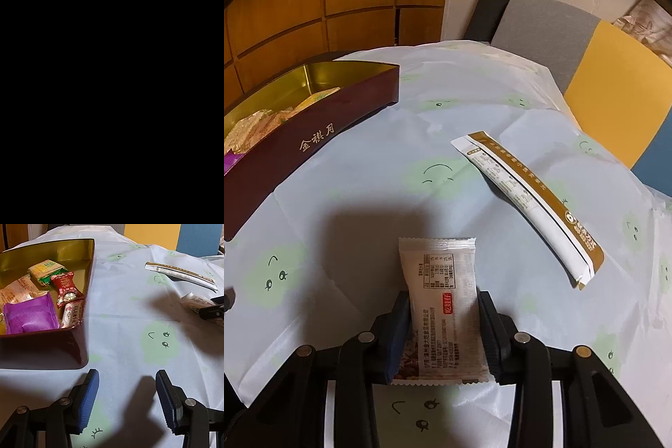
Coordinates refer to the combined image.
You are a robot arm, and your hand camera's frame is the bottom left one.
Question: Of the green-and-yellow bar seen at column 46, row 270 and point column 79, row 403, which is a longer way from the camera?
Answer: the green-and-yellow bar seen at column 46, row 270

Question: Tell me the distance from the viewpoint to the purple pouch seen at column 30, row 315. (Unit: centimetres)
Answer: about 13.2cm

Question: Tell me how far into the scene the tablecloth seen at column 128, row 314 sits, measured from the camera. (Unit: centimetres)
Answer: about 18.7cm

